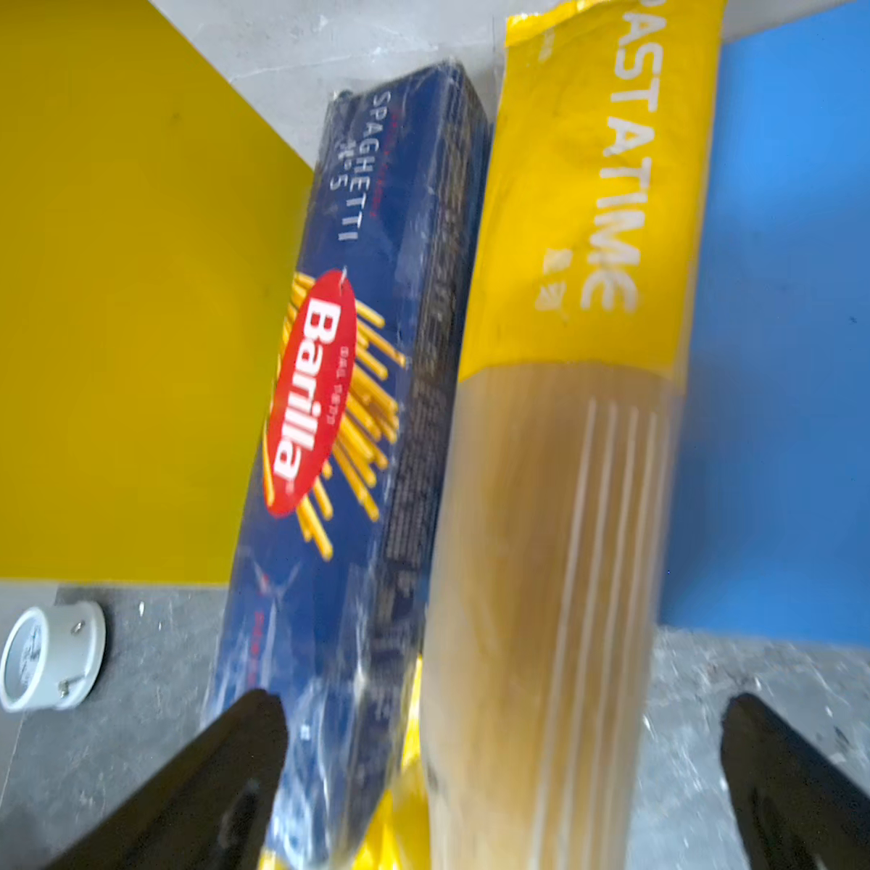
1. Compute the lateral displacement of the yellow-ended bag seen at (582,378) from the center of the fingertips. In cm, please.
Right by 2.4 centimeters
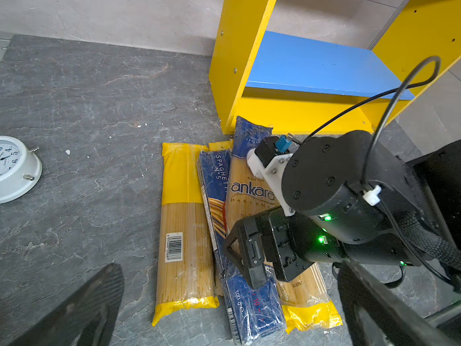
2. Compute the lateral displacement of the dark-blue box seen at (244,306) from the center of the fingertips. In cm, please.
Right by 1.9 centimeters
